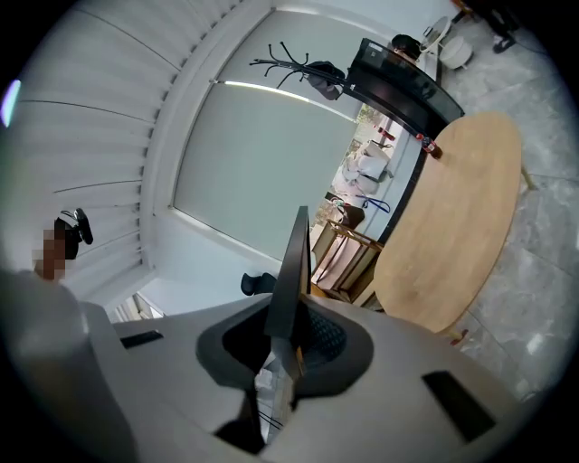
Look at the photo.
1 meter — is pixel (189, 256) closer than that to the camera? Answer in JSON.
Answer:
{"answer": false}
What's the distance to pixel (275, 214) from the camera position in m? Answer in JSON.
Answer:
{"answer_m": 1.7}
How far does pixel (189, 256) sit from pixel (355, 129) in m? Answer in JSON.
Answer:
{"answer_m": 2.8}
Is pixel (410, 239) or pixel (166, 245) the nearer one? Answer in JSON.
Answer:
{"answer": "pixel (410, 239)"}
